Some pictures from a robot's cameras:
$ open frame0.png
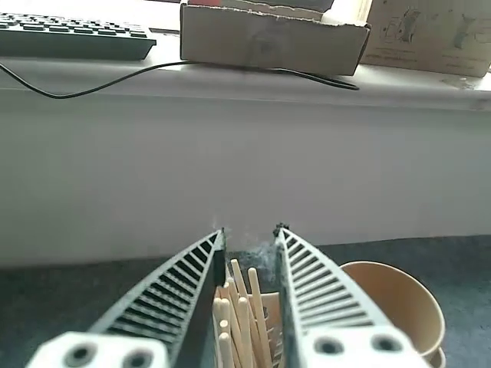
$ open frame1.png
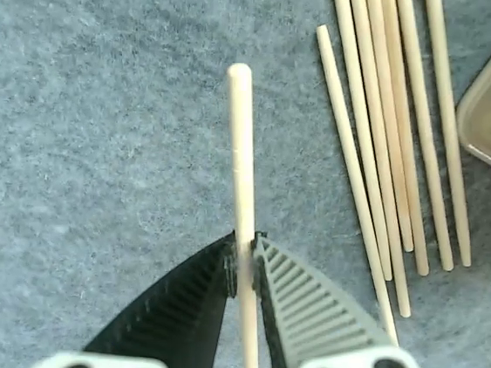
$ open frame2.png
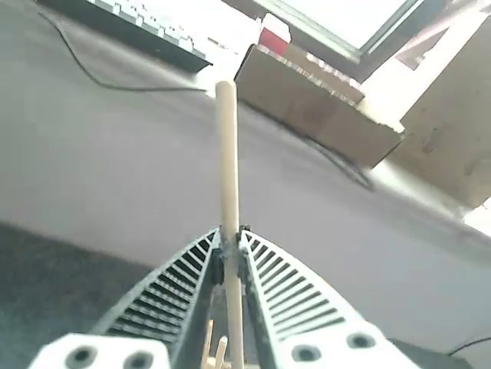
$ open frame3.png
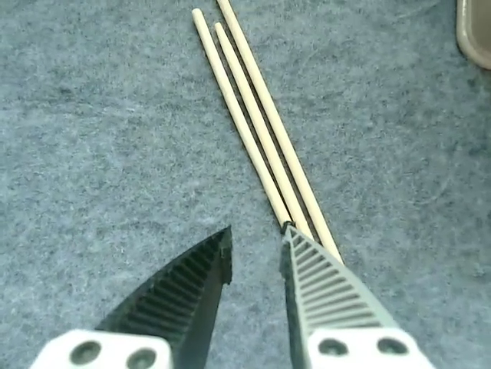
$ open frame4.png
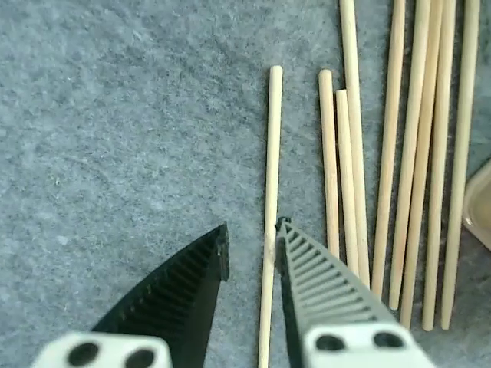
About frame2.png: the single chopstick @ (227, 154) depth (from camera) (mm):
122
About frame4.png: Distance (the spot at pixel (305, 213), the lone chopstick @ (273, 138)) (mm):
42
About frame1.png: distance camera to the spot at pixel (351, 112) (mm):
184
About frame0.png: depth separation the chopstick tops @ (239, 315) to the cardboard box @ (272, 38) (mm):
113
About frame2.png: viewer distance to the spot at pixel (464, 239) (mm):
448
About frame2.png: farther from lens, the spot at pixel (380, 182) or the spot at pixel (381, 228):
spot at pixel (381, 228)
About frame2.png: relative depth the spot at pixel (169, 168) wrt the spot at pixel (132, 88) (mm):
105
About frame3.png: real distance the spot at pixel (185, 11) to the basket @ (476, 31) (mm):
147
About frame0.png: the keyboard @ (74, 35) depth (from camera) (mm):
306
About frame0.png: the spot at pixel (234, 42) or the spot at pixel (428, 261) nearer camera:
spot at pixel (234, 42)
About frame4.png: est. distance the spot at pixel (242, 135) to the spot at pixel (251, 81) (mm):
24
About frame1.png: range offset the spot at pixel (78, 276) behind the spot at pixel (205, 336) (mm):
116
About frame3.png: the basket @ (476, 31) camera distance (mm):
165
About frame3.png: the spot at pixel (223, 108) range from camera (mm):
180
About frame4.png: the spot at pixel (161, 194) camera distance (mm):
162
